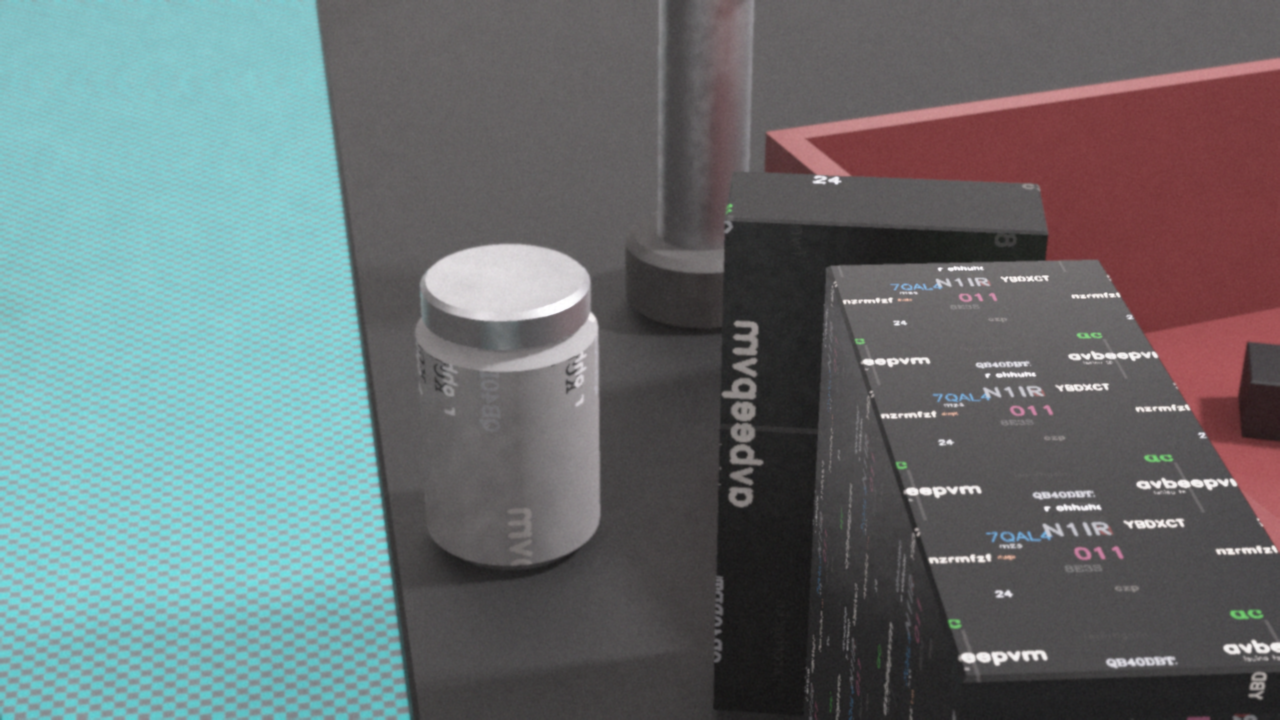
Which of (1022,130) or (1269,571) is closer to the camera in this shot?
(1269,571)

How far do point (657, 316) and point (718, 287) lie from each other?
32 millimetres

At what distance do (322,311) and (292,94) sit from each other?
2.921ft

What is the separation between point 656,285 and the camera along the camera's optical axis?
87.3 cm

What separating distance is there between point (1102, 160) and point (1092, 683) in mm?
542

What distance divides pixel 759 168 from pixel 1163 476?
2.293ft

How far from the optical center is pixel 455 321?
26.26 inches

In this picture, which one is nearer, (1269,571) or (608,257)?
(1269,571)

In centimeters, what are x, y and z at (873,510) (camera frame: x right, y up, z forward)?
(4.6, -3.0, 38.8)

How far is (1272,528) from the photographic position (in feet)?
1.700

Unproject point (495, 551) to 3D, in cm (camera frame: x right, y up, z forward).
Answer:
(-5.2, -6.8, 70.3)

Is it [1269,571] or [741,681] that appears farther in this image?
[741,681]

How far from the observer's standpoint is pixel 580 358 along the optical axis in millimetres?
682

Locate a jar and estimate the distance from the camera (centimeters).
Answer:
(509, 405), 67.4 centimeters

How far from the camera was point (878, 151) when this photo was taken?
77.9 centimetres

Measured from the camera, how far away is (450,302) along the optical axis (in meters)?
0.670

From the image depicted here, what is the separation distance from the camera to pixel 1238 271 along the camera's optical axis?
87.7 cm

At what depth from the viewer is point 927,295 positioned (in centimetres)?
42.9
